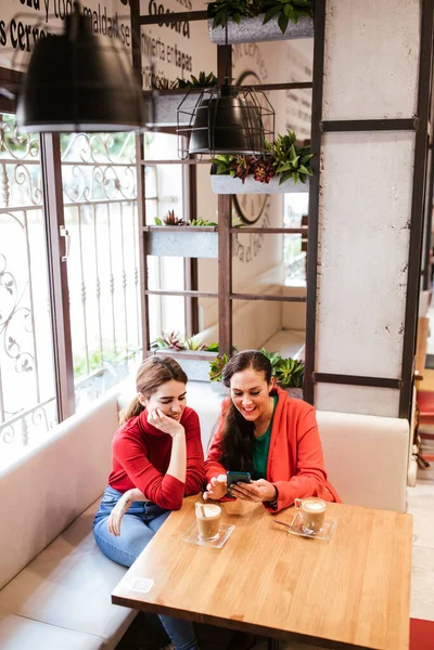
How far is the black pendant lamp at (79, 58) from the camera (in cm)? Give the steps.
Edge pixels: (77, 0), (77, 132)
True size ≈ 25.6 cm
Apparent size = 132 − 0 = 132 px
Focal length ≈ 640 px
Depth = focal length × true size ÷ apparent size = 640 × 25.6 ÷ 132 = 124.1 cm
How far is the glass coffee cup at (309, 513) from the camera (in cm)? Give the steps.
Edge pixels: (311, 497), (311, 534)
True size ≈ 12.2 cm
Apparent size = 534 − 497 = 37 px
Depth = focal length × true size ÷ apparent size = 640 × 12.2 ÷ 37 = 211.0 cm
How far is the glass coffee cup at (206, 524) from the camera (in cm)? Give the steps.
Edge pixels: (208, 503), (208, 541)
True size ≈ 12.4 cm
Apparent size = 541 − 503 = 38 px
Depth = focal length × true size ÷ apparent size = 640 × 12.4 ÷ 38 = 208.8 cm
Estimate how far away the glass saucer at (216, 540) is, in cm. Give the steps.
Edge pixels: (183, 540), (234, 526)
True size ≈ 17.7 cm
Apparent size = √((234 − 183)² + (540 − 526)²) = 53 px
Depth = focal length × true size ÷ apparent size = 640 × 17.7 ÷ 53 = 213.7 cm
